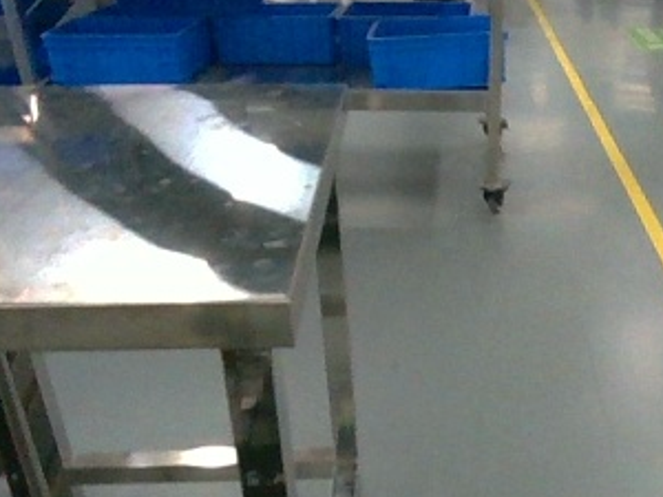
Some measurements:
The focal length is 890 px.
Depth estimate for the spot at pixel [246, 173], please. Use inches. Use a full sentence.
The range from the camera to the spot at pixel [246, 173] is 35.4 in.
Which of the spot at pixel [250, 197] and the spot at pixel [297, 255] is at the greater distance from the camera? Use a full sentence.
As for the spot at pixel [250, 197] and the spot at pixel [297, 255], the farther away is the spot at pixel [250, 197].
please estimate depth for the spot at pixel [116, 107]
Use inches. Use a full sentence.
The depth of the spot at pixel [116, 107] is 45.4 in.
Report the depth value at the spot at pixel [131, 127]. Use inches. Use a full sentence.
The spot at pixel [131, 127] appears at a camera distance of 42.1 in.
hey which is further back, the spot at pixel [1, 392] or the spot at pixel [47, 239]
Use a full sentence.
Of the spot at pixel [1, 392] and the spot at pixel [47, 239], the one with the larger depth is the spot at pixel [1, 392].
